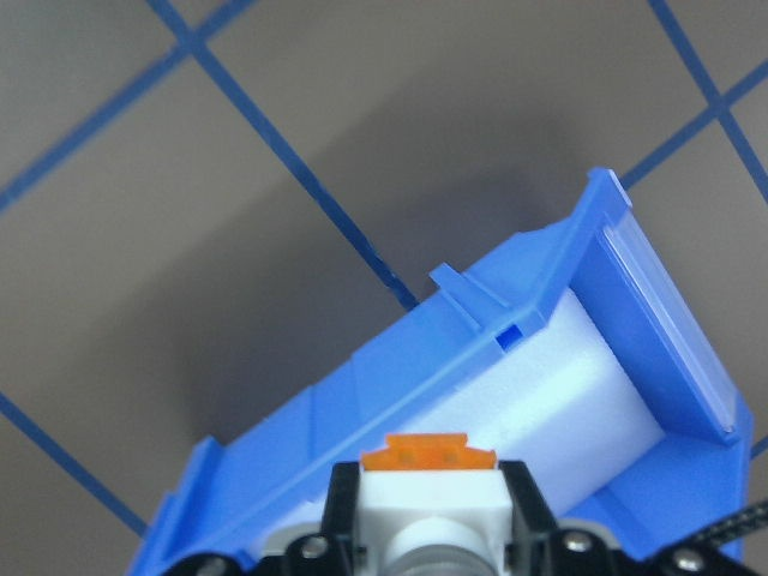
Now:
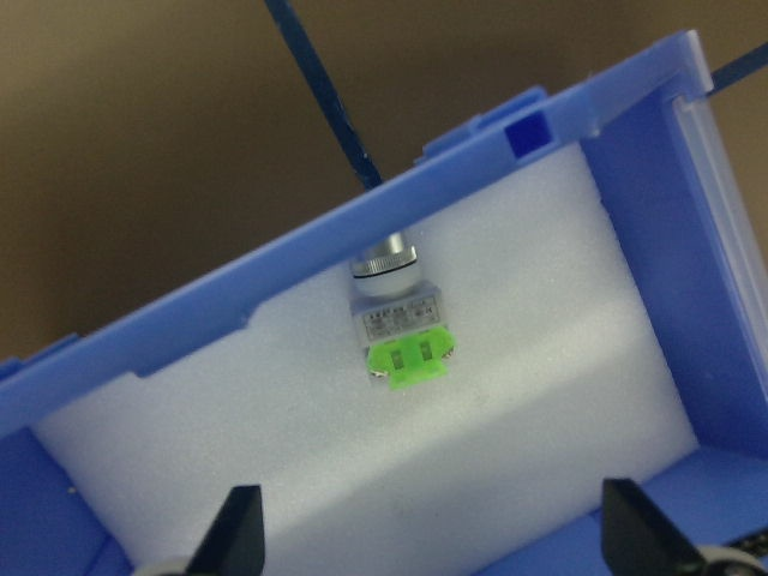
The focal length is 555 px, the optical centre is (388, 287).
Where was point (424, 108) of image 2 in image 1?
[430, 237]
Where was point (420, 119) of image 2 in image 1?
[428, 245]
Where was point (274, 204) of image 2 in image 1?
[333, 324]
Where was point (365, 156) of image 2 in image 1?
[394, 276]
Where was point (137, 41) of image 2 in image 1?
[219, 231]
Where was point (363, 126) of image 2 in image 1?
[388, 258]
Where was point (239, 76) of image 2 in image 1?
[294, 241]
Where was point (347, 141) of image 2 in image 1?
[378, 270]
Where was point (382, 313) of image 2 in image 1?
moved
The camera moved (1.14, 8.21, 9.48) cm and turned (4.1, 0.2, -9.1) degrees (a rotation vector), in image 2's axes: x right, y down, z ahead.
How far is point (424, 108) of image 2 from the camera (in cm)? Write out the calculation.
In image 1: (430, 237)
Lens distortion: small
With the camera's turn undone = (430, 237) rotated by (-4.1, -0.2, 9.1) degrees = (432, 284)
Disparity in y = 284 - 108 = 176 px
Pixels from centre = 284 - 287 = -3 px
Depth = (focal length × move down - pixels from centre × move ahead) / disparity = (555 × 8.21 - (-3) × 9.48) / 176 = (4556.55 - (-28.44)) / 176 = 4584.99 / 176 = 26.1 cm
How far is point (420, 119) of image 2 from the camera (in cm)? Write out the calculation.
In image 1: (428, 245)
Lens distortion: small
With the camera's turn undone = (428, 245) rotated by (-4.1, -0.2, 9.1) degrees = (429, 291)
Disparity in y = 291 - 119 = 172 px
Pixels from centre = 291 - 287 = 4 px
Depth = (focal length × move down - pixels from centre × move ahead) / disparity = (555 × 8.21 - 4 × 9.48) / 172 = (4556.55 - 37.92) / 172 = 4518.63 / 172 = 26.3 cm
